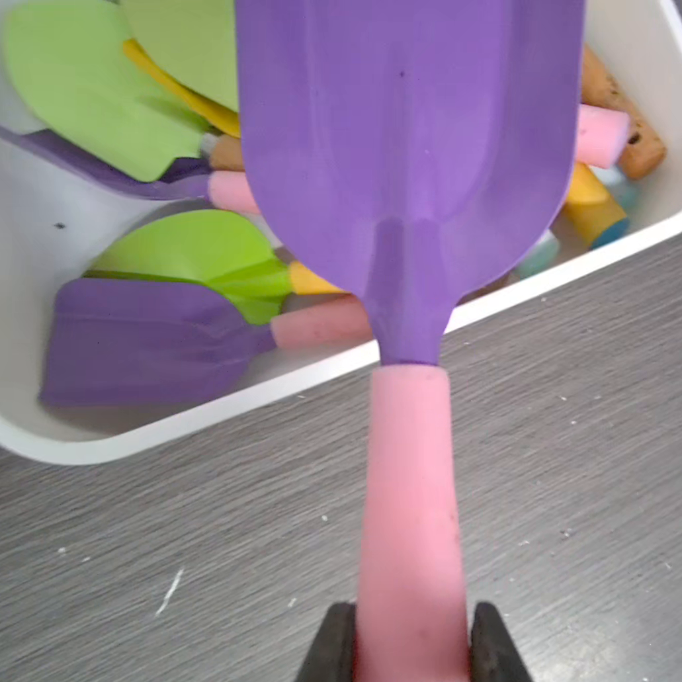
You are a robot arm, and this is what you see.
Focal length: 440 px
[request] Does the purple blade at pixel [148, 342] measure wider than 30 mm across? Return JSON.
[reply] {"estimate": true}
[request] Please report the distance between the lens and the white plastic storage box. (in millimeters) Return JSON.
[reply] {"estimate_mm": 210}
